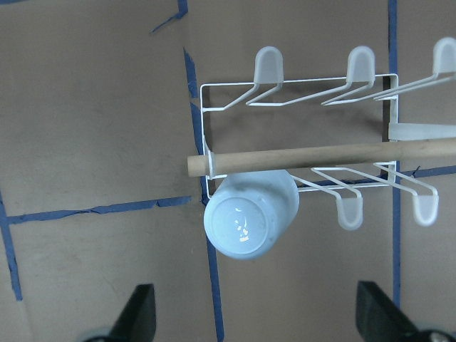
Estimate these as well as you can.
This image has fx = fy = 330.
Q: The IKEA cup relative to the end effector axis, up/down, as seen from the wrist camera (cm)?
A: up 2.9 centimeters
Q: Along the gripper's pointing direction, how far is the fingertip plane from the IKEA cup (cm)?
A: about 6.4 centimeters
